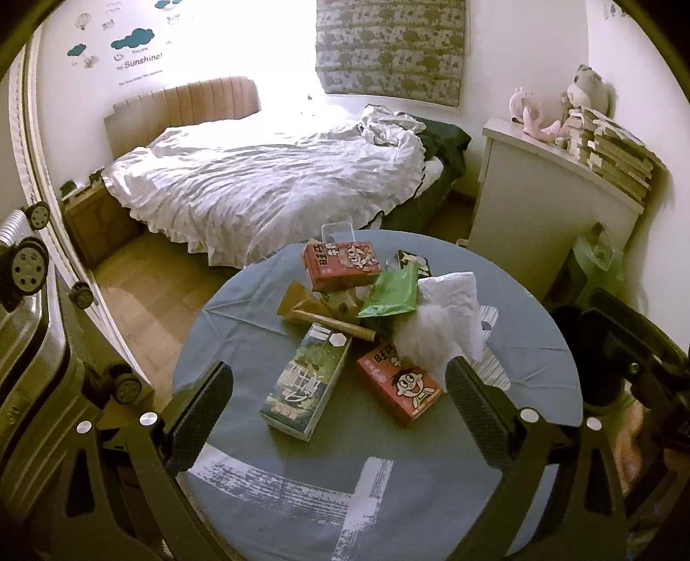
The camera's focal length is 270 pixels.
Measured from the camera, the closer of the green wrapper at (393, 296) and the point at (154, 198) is the green wrapper at (393, 296).
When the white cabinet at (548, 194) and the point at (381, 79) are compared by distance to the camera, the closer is the white cabinet at (548, 194).
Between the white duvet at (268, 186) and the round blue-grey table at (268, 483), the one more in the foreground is the round blue-grey table.
